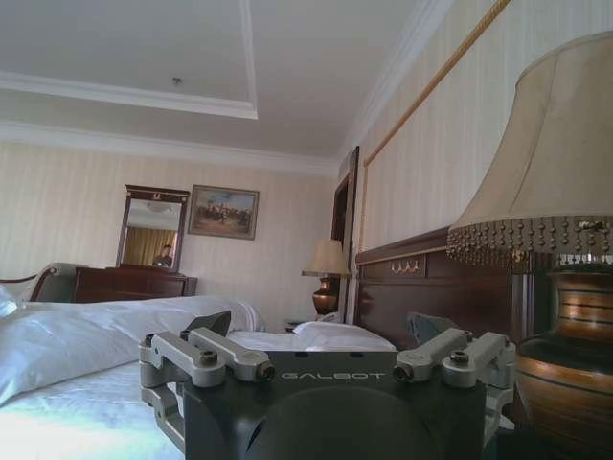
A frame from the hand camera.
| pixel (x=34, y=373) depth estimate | 965 mm |
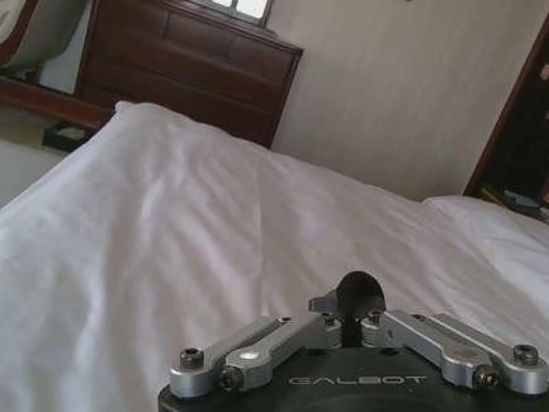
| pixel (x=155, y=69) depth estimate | 2819 mm |
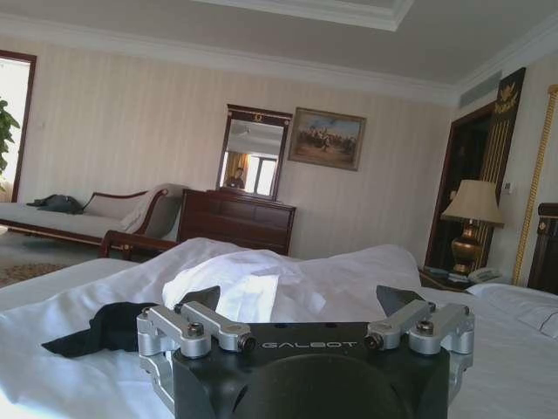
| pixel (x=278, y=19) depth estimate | 2996 mm |
